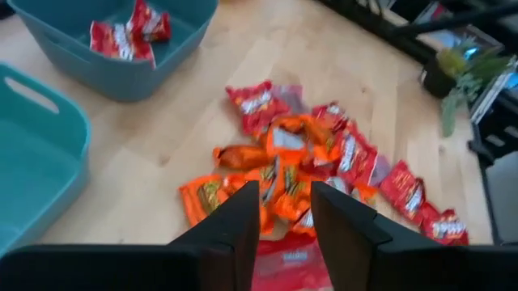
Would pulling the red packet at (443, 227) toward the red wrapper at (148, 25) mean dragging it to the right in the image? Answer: no
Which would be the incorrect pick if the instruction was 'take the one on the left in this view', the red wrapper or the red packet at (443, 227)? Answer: the red packet
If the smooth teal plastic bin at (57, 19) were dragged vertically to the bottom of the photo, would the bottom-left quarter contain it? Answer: yes
